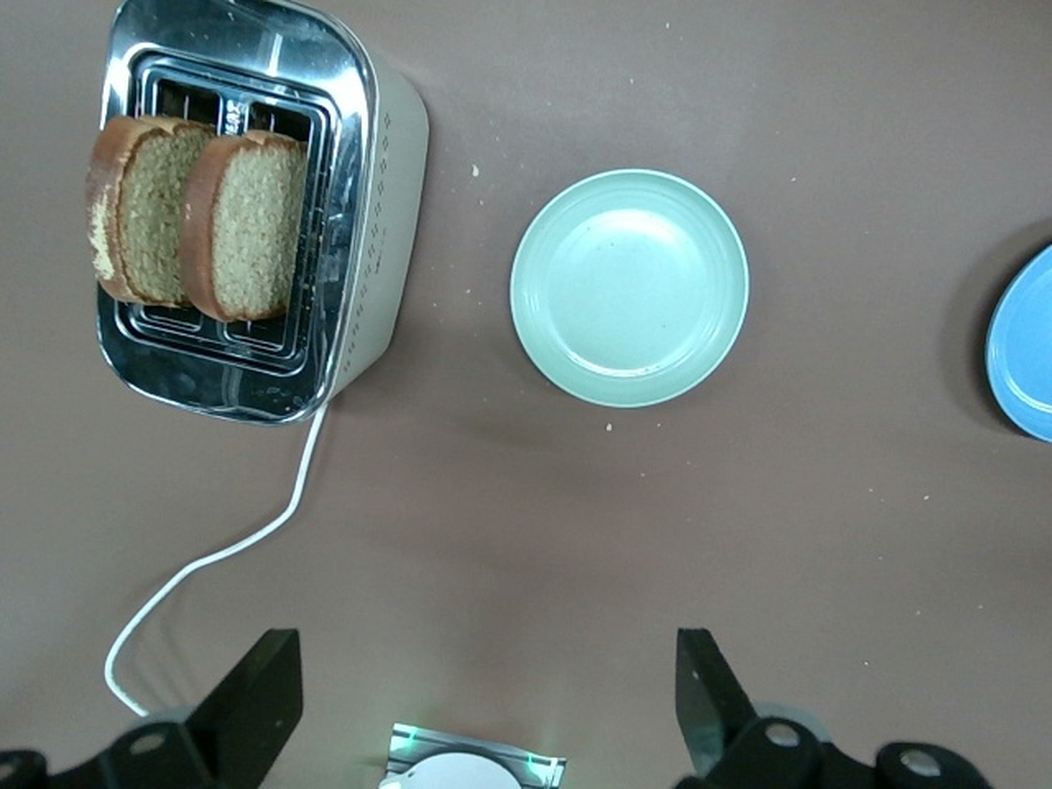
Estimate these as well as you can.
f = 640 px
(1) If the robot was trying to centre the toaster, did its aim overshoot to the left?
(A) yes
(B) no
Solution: (B) no
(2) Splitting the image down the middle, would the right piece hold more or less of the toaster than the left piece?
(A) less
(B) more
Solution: (A) less
